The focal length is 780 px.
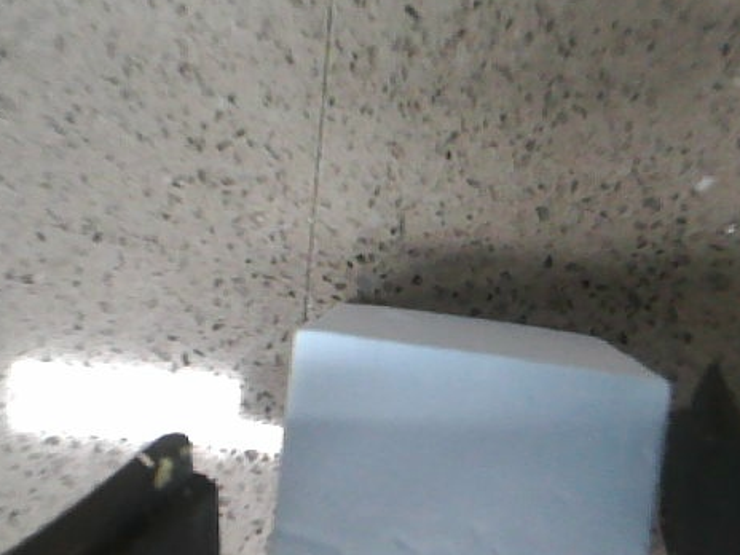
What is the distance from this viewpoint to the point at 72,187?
187 millimetres

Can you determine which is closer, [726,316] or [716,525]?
[716,525]

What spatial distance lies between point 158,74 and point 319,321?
0.269 feet

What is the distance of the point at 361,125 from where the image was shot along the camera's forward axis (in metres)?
0.18

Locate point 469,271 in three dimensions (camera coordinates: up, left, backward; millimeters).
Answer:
(1, -23, -181)

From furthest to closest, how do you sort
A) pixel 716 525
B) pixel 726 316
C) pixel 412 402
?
pixel 726 316, pixel 412 402, pixel 716 525

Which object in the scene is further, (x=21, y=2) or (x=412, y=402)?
(x=21, y=2)

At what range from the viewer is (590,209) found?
0.18m

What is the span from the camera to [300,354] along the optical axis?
126 millimetres

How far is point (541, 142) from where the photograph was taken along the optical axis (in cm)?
17.9

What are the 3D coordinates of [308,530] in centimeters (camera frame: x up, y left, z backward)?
(-4.0, 1.0, -12.6)

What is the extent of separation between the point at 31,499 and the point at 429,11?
0.15m

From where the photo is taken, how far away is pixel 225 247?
7.27 inches

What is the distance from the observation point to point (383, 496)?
125 mm

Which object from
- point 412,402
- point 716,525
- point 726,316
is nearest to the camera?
point 716,525

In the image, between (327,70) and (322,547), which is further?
(327,70)

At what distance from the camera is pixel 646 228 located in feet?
0.58

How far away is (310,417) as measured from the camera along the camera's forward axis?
4.96 inches

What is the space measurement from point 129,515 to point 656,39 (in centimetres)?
15.0

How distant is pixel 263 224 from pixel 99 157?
41 millimetres

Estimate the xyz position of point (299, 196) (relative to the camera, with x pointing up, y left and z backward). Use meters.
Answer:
(0.019, 0.016, -0.183)

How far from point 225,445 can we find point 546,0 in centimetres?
12.7
